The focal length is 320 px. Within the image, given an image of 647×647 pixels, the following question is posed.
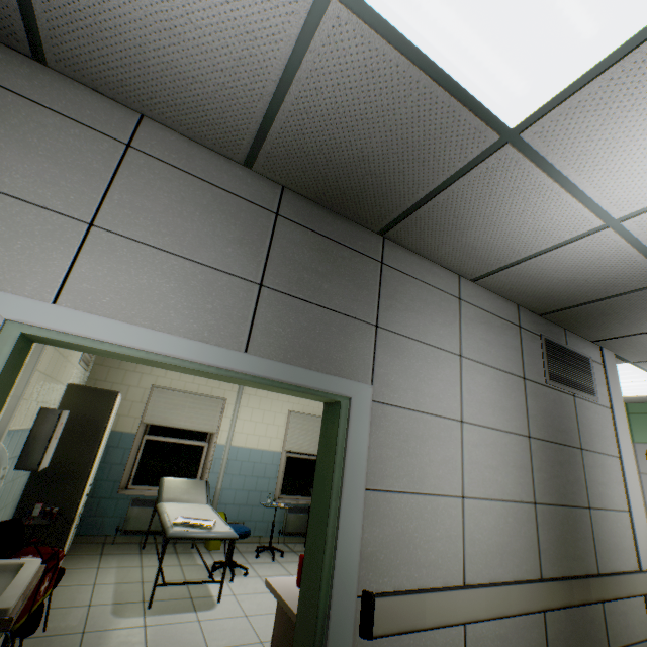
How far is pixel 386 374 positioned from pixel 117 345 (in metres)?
1.49

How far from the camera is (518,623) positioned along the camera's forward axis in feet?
6.92

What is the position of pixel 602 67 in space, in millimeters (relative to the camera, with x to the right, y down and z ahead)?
(1074, -988, 1247)

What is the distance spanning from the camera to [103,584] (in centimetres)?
373

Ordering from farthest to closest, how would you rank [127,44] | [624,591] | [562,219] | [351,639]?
[624,591], [562,219], [351,639], [127,44]

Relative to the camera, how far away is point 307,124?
5.32 feet

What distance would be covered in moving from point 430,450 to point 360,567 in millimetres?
794

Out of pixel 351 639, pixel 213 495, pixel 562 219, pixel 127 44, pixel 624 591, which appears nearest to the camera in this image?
pixel 127 44

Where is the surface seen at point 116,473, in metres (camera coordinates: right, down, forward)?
(-3.35, 2.43, 5.25)

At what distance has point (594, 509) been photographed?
287 cm

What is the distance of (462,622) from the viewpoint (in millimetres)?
1852

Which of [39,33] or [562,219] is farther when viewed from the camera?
[562,219]

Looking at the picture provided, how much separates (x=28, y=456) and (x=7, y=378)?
8.96 ft

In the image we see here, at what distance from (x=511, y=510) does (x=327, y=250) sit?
227cm

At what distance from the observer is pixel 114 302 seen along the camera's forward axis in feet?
4.69

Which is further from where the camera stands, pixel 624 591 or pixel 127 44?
pixel 624 591

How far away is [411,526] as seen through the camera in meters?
1.90

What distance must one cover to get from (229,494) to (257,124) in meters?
6.18

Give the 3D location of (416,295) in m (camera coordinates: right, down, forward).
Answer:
(0.69, -0.21, 2.41)

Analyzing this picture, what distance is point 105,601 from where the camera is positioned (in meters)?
3.41

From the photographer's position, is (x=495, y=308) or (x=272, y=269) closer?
(x=272, y=269)

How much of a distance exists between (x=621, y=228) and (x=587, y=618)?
2.87 meters

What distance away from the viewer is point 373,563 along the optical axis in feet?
5.65
